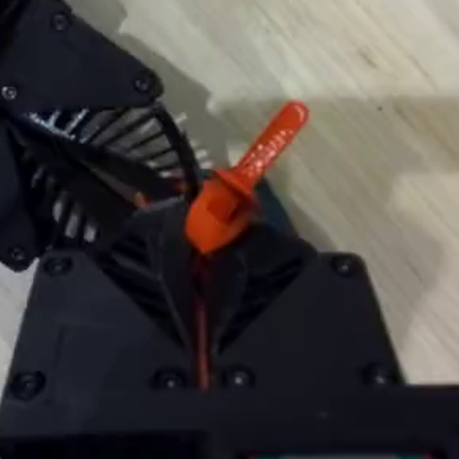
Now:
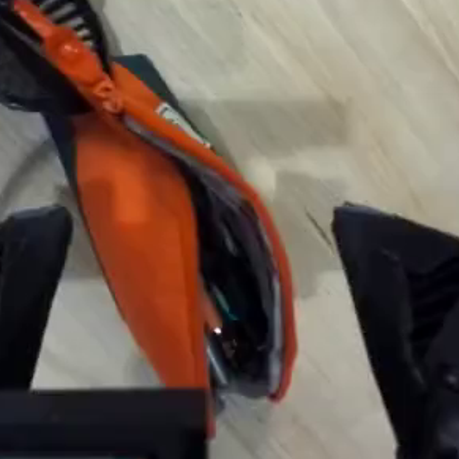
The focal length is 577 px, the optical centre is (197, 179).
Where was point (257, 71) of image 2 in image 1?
[403, 183]
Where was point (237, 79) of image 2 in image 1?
[374, 194]
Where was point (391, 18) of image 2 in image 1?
out of view
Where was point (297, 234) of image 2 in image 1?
hidden
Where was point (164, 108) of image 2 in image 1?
hidden
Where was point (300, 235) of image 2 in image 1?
out of view
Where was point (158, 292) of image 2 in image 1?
out of view
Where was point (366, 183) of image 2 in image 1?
out of view
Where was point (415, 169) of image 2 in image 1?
out of view
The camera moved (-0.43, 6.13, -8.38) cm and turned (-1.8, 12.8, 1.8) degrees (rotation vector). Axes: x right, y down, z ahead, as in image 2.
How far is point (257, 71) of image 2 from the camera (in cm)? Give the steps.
Match in image 1: (403, 183)
Lens distortion: small
Corrected for the turn = (403, 183) rotated by (1.8, -12.8, -1.8) degrees = (266, 161)
Disparity in y = 161 - 71 = 90 px
Pixels from centre = 161 - 179 = -18 px
Depth = (focal length · move down - pixels from centre · move ahead) / disparity = (577 · 6.13 - (-18) · (-8.38)) / 90 = (3537.01 - 150.84) / 90 = 3386.17 / 90 = 37.6 cm
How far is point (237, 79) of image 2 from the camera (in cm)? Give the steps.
Match in image 1: (374, 194)
Lens distortion: small
Corrected for the turn = (374, 194) rotated by (1.8, -12.8, -1.8) degrees = (240, 172)
Disparity in y = 172 - 79 = 93 px
Pixels from centre = 172 - 179 = -7 px
Depth = (focal length · move down - pixels from centre · move ahead) / disparity = (577 · 6.13 - (-7) · (-8.38)) / 93 = (3537.01 - 58.66) / 93 = 3478.35 / 93 = 37.4 cm
